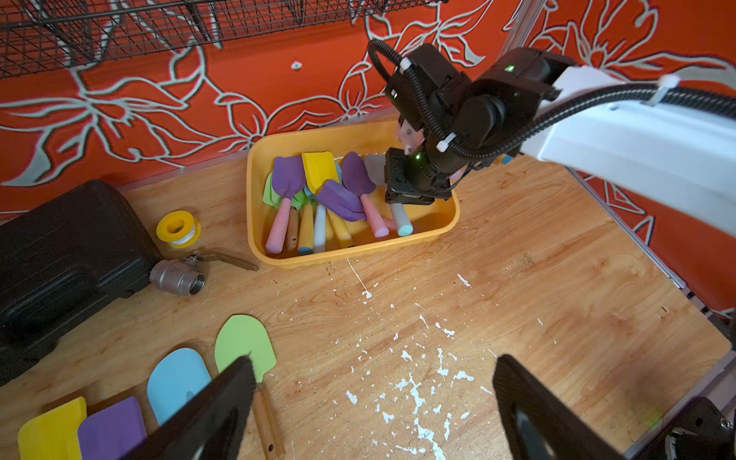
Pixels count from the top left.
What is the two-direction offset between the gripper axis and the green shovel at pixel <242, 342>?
0.195 metres to the left, then 0.239 metres down.
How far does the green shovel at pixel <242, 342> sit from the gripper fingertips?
0.372 metres.
